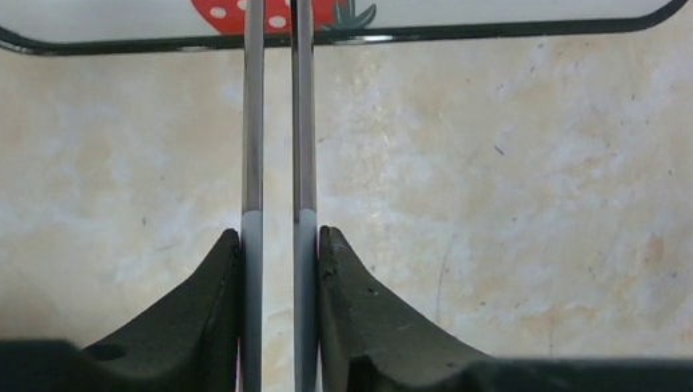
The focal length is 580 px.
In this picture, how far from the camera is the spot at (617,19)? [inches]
11.5in
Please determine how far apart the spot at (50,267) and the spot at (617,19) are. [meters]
0.293m
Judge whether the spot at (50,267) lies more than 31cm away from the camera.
No
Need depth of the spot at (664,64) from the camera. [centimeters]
32.7cm
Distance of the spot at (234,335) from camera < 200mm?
Yes
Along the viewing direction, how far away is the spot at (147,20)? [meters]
0.228m
